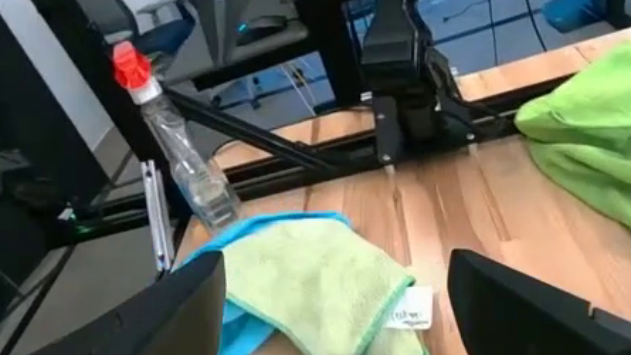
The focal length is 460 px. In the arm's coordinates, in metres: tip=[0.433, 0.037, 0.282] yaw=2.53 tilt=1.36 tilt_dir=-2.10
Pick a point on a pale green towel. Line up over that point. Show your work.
Pale green towel: at (325, 288)
Spot straight below the gripper: below the image
Offset right in the image ≈ -0.067 m
Offset up in the image ≈ 0.218 m
Image right, in the arm's axes = (cos(yaw), sin(yaw)) = (cos(2.53), sin(2.53)) = (-0.819, 0.574)
Image up, in the arm's axes = (-sin(yaw), cos(yaw)) = (-0.574, -0.819)
Move = offset right × image right + offset up × image up = -0.067 × (-0.819, 0.574) + 0.218 × (-0.574, -0.819) = (-0.070, -0.217) m
Goal = tip + move = (0.433, 0.037) + (-0.070, -0.217) = (0.363, -0.180) m
Length of the move = √((-0.070)² + (-0.217)²) = 0.228 m
Lined up before moving (within 0.02 m)? 0.228 ≥ 0.02, so no
